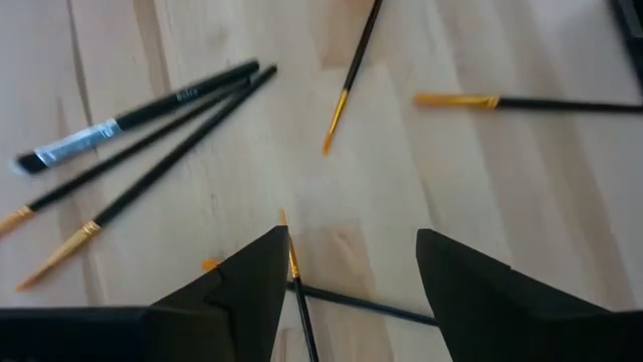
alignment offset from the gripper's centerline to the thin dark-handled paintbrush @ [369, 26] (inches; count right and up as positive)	[0.7, 3.1]
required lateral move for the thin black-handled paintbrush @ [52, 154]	left
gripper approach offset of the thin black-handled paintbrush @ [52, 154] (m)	0.063
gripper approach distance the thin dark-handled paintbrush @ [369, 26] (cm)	13.3
